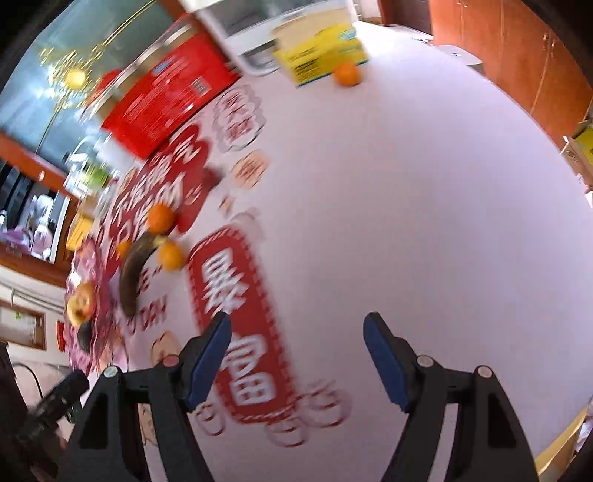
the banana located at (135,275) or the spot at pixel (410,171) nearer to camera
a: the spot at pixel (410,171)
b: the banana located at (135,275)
a
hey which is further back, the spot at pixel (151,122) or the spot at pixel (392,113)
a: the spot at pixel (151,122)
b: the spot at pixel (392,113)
a
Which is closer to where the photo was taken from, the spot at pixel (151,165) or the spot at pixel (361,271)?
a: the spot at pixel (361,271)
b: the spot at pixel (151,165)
a
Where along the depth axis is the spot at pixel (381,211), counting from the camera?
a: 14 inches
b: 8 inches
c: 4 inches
b
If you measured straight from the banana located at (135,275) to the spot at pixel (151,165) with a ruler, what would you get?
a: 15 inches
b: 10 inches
b
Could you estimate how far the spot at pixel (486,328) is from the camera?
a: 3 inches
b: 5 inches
b
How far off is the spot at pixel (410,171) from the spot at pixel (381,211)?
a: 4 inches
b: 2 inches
b
